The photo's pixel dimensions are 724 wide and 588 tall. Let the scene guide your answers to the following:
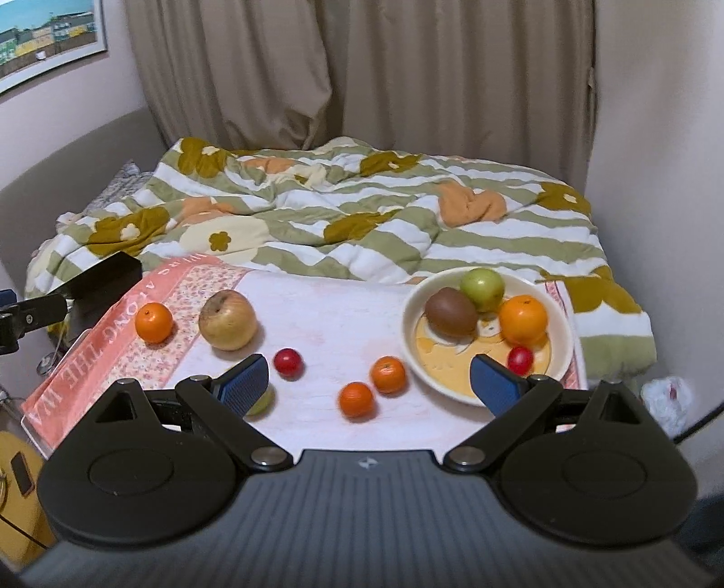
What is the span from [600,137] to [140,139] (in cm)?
208.8

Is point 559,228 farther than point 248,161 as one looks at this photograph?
No

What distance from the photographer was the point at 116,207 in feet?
3.281

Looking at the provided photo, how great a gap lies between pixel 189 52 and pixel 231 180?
33.27 inches

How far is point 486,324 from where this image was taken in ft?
1.265

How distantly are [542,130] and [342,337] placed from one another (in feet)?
4.383

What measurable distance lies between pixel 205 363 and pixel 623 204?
3.864ft

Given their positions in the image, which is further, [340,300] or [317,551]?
[340,300]

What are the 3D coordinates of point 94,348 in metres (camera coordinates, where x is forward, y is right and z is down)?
(0.370, -0.400, 0.098)

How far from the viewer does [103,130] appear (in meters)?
1.100

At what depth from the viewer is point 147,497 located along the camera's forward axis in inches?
1.52

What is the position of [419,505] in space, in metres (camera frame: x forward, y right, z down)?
(0.045, 0.008, 0.036)

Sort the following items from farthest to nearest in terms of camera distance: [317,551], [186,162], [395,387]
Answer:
[186,162] → [395,387] → [317,551]

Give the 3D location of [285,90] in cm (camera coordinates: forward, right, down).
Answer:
(123.3, -34.4, -80.2)

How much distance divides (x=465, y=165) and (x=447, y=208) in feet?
1.363

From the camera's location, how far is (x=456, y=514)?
1.67 inches

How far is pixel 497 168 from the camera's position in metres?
1.167

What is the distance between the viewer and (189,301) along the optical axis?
0.461 m

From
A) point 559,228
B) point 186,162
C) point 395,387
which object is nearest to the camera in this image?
point 395,387

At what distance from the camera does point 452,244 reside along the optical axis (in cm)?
84.9

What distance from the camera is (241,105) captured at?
4.320ft

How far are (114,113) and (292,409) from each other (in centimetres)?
173.8

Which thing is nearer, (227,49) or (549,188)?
(549,188)
